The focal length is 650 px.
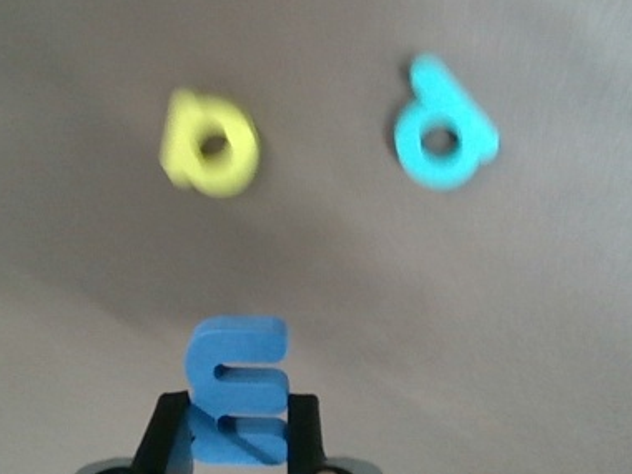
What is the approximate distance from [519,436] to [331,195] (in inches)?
3.96

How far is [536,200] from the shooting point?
18.5cm

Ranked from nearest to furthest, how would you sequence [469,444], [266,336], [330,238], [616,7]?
[266,336], [616,7], [330,238], [469,444]

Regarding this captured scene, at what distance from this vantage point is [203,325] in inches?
5.81

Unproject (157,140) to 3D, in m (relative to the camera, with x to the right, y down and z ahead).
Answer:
(-0.047, -0.028, 0.185)

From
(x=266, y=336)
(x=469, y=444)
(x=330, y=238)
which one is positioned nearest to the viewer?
(x=266, y=336)

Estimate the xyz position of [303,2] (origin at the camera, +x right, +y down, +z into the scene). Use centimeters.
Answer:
(-0.3, -6.3, 16.8)

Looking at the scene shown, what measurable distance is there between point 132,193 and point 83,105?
3.0 cm

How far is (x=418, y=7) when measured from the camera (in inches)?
6.58

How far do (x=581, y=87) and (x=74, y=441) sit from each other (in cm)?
20.0

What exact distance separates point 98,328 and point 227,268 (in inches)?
1.94

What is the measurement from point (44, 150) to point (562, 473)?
19.4 centimetres

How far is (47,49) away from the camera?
176 millimetres

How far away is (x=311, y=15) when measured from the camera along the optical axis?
16.9 cm

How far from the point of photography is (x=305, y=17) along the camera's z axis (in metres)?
0.170

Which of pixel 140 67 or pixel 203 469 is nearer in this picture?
pixel 140 67

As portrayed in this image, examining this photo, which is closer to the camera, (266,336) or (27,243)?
(266,336)

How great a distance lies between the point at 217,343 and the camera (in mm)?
143

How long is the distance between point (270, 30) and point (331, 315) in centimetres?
8.8

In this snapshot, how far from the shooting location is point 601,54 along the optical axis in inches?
6.66

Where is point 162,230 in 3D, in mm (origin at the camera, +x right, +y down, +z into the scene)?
(-47, -2, 195)

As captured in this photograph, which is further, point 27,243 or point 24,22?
point 27,243

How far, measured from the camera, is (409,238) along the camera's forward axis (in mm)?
192
